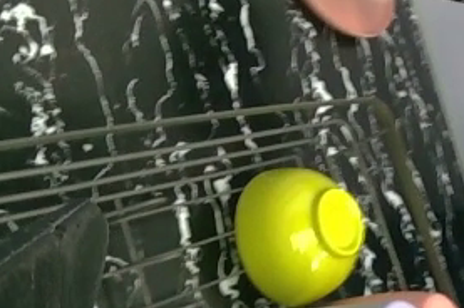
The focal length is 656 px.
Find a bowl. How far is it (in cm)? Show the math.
Pixel: (297, 233)
Endpoints: (235, 237), (364, 237)
Size in pixels = 364 - 235 = 129 px
Physical size ≈ 9.8 cm
Distance = focal length × physical size / size in pixels = 656 × 9.8 / 129 = 49.8 cm
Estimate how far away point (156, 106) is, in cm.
51.1
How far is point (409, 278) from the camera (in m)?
0.69
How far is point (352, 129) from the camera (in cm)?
70.1
